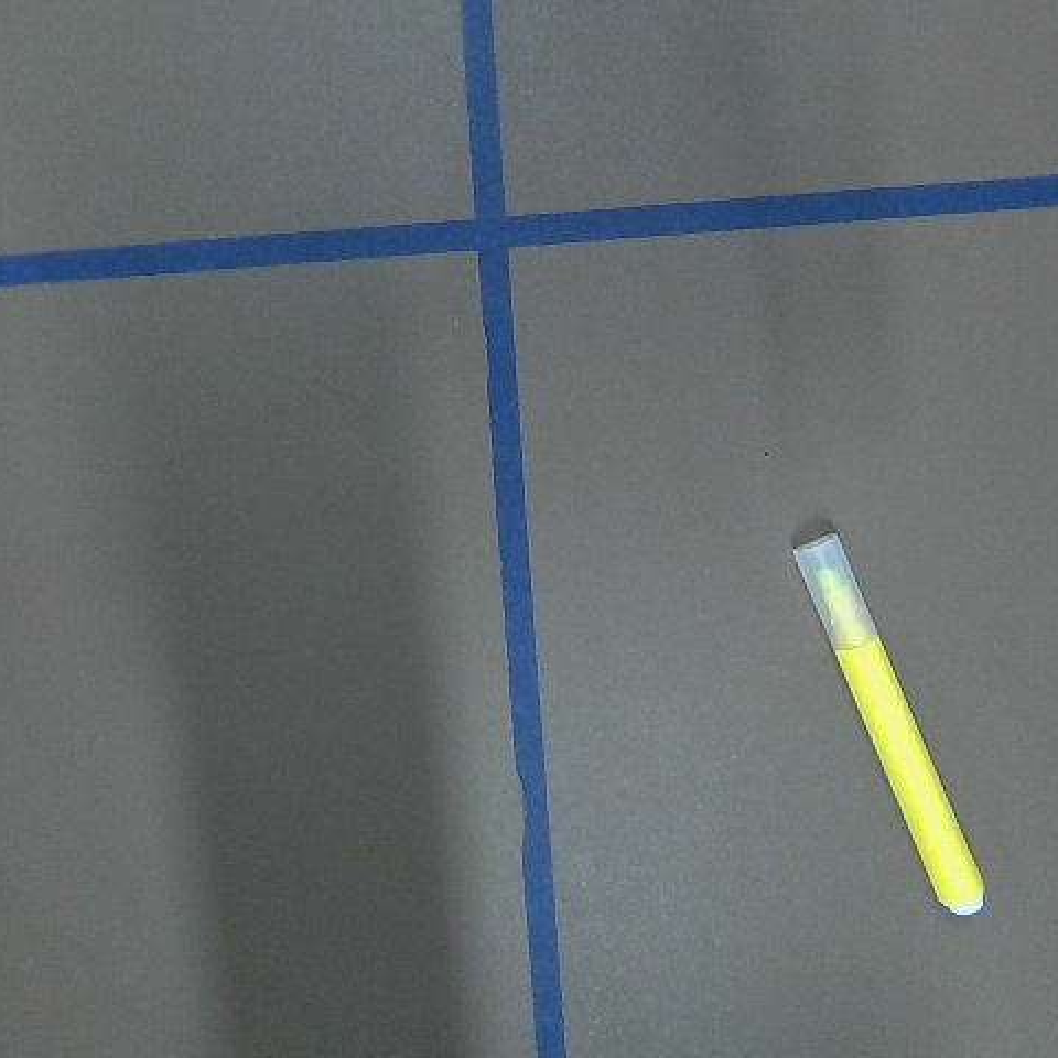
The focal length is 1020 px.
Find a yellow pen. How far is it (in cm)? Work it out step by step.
Position in the image: (893, 724)
Edge pixels: (813, 539), (970, 913)
Size in pixels = sqrt((970 - 813)^2 + (913 - 539)^2) = 406 px
Physical size ≈ 14.0 cm
Depth = focal length * physical size / size in pixels = 1020 * 14.0 / 406 = 35.2 cm
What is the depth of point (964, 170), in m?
0.334
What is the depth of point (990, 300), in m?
0.337
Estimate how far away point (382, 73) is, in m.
0.334
